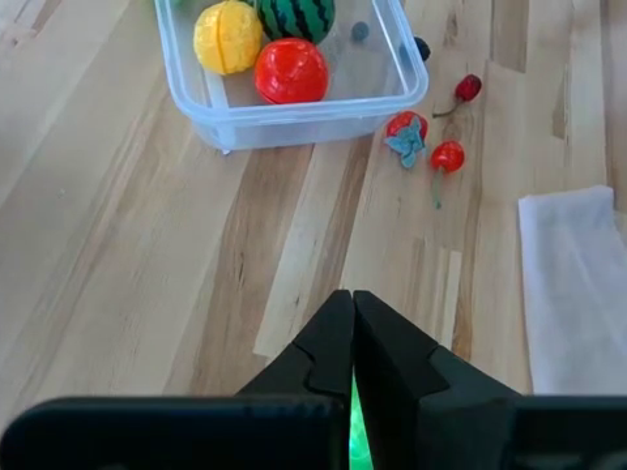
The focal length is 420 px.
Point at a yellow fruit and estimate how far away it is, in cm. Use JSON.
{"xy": [229, 28], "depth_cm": 30.4}
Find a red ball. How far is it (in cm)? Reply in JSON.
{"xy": [289, 69], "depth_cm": 30.1}
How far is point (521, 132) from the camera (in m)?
0.380
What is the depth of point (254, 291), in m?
0.275
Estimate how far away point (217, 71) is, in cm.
31.7
